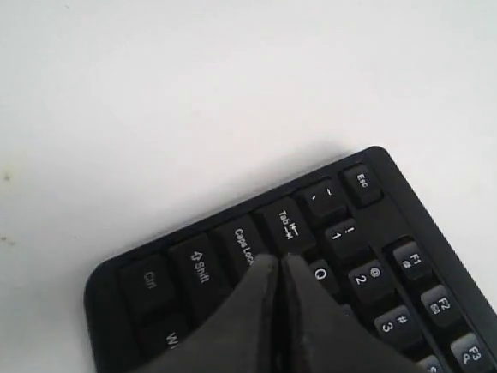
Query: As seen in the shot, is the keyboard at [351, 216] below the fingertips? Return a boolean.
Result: False
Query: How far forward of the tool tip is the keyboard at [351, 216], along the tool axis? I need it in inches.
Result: 2.3 inches
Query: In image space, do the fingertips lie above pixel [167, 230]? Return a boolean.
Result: False
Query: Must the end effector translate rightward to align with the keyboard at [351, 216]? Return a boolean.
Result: True
